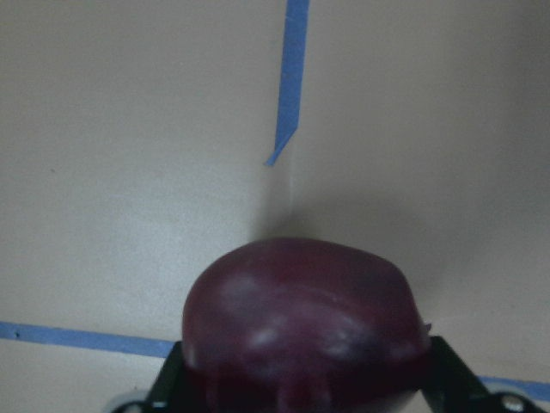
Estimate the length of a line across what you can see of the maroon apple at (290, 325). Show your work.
True size: about 8.6 cm
Opposite edges: (183, 325), (424, 325)
Apparent size = 424 - 183 = 241 px
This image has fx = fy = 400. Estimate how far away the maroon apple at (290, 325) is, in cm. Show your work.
Distance from the camera = focal length * true size / apparent size = 400 * 8.6 / 241 = 14.3 cm
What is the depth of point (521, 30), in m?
0.168
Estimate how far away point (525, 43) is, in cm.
16.9
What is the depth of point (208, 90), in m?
0.185
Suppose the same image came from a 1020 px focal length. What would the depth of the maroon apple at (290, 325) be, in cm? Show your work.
Distance from the camera = focal length * true size / apparent size = 1020 * 8.6 / 241 = 36.4 cm
